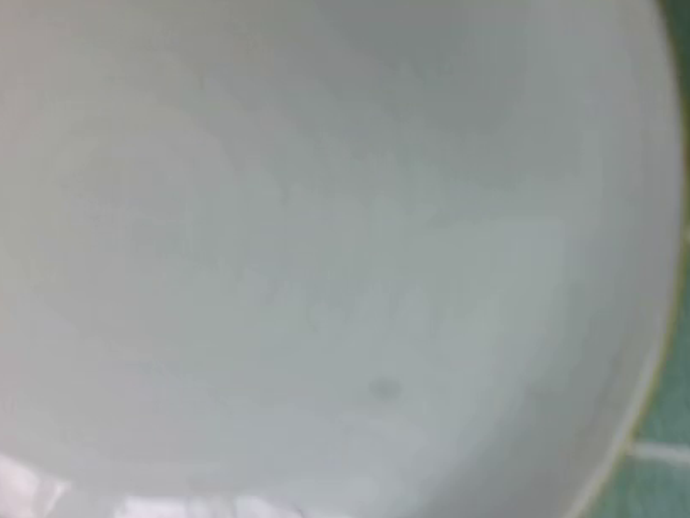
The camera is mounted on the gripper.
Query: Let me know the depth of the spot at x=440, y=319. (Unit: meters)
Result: 0.21 metres
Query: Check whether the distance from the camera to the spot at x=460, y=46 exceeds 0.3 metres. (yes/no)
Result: no
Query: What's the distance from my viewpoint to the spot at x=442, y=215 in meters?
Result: 0.21 metres
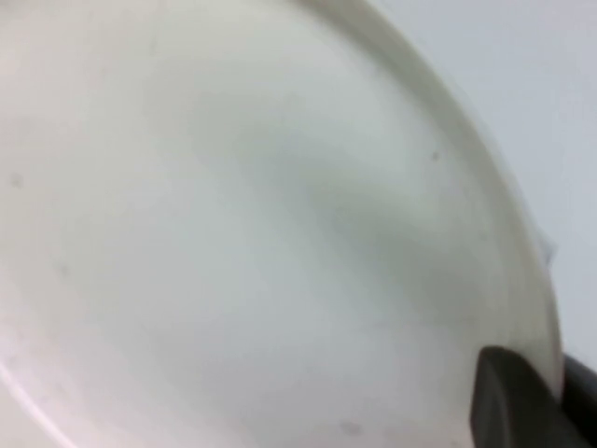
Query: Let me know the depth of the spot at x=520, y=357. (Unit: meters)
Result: 0.10 metres
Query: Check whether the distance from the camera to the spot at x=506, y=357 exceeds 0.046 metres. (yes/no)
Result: yes
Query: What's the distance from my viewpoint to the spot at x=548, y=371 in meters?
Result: 0.10 metres
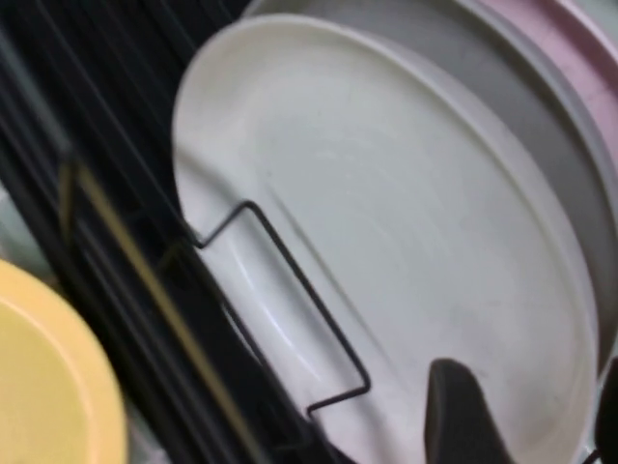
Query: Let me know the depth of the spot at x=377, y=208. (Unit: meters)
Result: 0.21 metres
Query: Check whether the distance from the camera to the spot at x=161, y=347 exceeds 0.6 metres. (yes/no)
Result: no
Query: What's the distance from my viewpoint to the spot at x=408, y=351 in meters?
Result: 0.23 metres
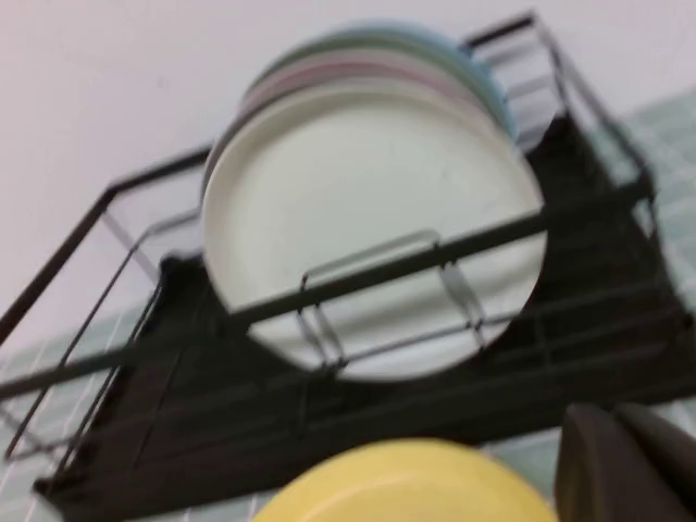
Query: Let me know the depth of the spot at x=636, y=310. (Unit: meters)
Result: 0.39 metres
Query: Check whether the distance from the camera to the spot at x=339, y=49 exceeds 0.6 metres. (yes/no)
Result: no
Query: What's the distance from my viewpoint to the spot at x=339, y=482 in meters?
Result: 0.38 metres
